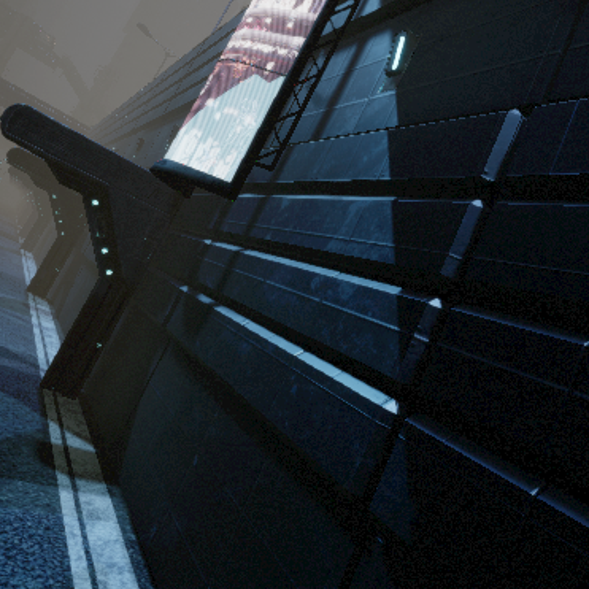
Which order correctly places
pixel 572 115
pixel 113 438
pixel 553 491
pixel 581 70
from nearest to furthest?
pixel 553 491, pixel 572 115, pixel 581 70, pixel 113 438

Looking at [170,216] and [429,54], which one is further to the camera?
[170,216]

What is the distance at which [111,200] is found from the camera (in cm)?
1115

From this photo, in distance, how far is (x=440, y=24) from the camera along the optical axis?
6.25 m

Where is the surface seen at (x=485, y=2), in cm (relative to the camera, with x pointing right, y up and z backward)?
(231, 356, -560)

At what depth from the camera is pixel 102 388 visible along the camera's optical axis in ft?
37.1

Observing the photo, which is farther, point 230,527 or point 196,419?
point 196,419

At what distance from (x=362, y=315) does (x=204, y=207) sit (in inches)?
252

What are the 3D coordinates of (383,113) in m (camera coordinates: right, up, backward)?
(1.20, 2.44, -6.52)

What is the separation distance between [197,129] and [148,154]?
17.8 feet

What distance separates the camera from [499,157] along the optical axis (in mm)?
4190

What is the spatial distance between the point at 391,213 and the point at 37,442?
6.97 meters

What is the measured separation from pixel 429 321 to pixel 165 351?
613 cm

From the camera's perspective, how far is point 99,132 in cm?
4144

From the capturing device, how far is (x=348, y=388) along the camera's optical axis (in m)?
4.58

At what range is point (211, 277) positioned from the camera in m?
8.41

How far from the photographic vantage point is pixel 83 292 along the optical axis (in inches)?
692

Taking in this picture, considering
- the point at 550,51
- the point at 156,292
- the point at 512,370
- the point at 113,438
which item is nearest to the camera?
the point at 512,370

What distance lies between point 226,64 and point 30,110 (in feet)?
21.0

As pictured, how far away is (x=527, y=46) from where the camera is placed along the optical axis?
184 inches

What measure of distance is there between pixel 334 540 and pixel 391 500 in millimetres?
879

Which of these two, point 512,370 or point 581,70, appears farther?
point 581,70

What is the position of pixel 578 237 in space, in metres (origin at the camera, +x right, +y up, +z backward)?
(1.93, 0.39, -3.20)
